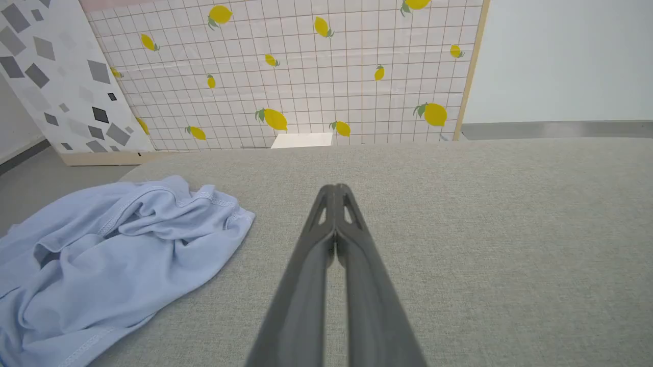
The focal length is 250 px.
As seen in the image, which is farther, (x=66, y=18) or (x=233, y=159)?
(x=66, y=18)

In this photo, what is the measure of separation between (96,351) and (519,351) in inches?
12.49

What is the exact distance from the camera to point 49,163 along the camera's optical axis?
49.28 inches

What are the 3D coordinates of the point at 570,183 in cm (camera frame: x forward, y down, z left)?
(31.3, 1.2, -31.8)

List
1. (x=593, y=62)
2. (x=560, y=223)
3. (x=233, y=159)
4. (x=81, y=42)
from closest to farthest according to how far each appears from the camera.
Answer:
(x=560, y=223), (x=233, y=159), (x=81, y=42), (x=593, y=62)

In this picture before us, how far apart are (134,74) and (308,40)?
0.657m

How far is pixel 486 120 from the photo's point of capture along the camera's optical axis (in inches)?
43.58

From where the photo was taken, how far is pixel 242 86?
35.27 inches

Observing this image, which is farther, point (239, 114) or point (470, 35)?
point (239, 114)

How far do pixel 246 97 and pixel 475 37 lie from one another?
0.783 m

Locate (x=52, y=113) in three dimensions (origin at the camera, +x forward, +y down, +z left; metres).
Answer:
(1.010, -0.258, 1.183)

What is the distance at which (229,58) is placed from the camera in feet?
2.750

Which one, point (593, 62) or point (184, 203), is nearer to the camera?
point (184, 203)

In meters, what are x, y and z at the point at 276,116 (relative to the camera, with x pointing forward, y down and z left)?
(0.955, -0.221, 0.191)

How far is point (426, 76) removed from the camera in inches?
32.70

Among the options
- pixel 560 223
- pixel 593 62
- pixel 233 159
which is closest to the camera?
pixel 560 223

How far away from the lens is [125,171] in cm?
111.8

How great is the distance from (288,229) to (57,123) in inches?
55.22

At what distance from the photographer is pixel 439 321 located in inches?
7.62

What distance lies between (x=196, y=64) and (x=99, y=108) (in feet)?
1.647

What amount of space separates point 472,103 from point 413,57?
445 mm

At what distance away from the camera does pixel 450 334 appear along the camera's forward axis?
0.186 meters

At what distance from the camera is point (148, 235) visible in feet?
0.796
